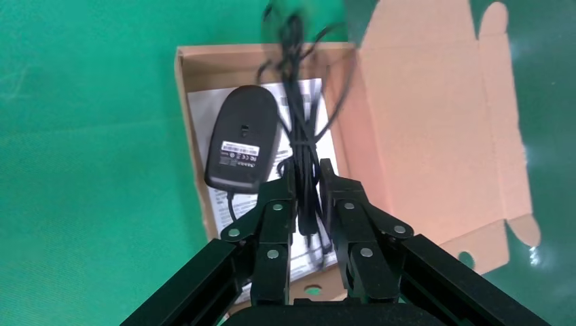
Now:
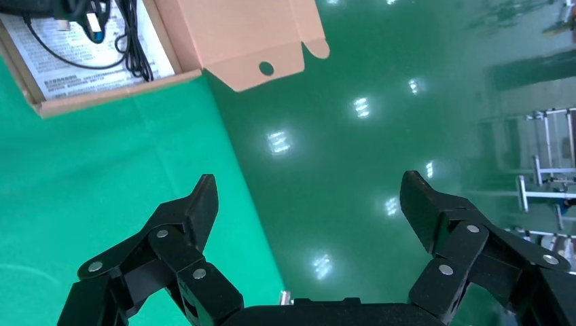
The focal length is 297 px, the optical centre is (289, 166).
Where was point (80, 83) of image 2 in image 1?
hidden
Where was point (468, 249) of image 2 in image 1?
on the gripper
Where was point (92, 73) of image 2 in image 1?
hidden
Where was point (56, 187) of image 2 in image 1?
out of view
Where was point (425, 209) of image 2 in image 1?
on the gripper
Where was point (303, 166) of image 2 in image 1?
out of view
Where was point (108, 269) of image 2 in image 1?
on the gripper
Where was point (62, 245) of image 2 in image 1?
out of view
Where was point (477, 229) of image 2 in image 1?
on the gripper
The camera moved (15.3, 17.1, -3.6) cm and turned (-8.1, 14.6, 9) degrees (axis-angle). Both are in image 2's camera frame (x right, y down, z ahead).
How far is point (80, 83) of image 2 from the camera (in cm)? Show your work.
In image 1: hidden, so can't triangulate
Estimated depth ≈ 33.6 cm
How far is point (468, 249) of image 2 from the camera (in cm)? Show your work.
In image 1: it moves with the camera, so can't triangulate
Estimated depth ≈ 8.9 cm
